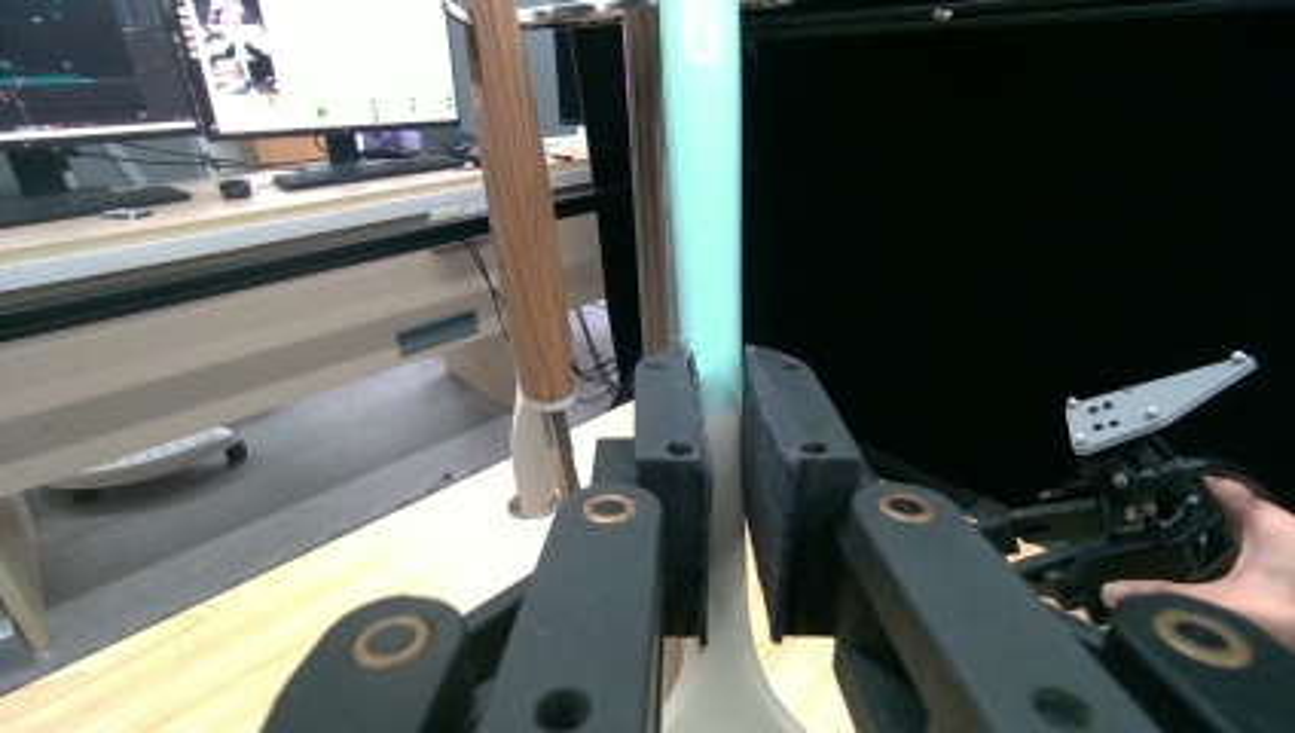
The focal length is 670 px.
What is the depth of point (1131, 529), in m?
0.335
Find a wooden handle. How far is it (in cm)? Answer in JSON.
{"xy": [514, 172], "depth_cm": 17.7}
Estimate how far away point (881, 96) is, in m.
1.002
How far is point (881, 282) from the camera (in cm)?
109.7
